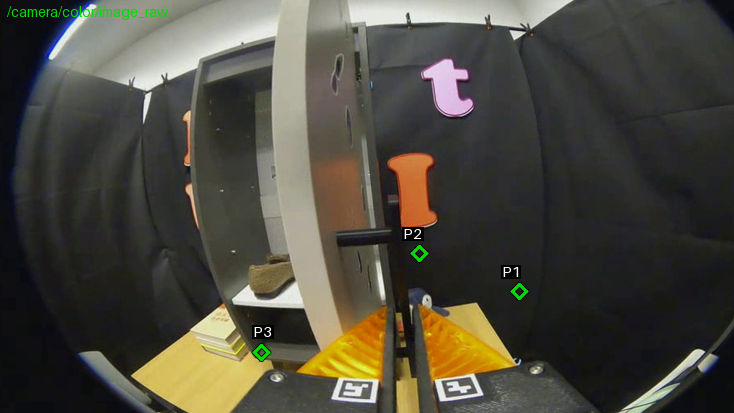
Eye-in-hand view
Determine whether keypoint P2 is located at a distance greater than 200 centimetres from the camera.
no
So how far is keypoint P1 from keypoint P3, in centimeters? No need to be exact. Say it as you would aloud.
ninety-six centimetres
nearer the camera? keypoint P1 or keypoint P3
keypoint P3
